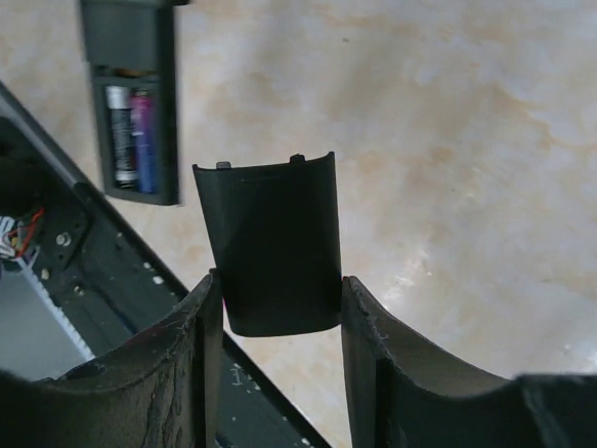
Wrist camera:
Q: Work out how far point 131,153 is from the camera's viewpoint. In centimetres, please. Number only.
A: 19.3
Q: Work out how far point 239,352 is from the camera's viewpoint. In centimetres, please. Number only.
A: 35.9
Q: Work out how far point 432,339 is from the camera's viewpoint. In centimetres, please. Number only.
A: 28.8
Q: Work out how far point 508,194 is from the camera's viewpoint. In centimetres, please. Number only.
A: 26.7
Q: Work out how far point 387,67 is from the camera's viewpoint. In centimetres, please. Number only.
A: 30.1
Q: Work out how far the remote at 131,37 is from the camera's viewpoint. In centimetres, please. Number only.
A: 16.8
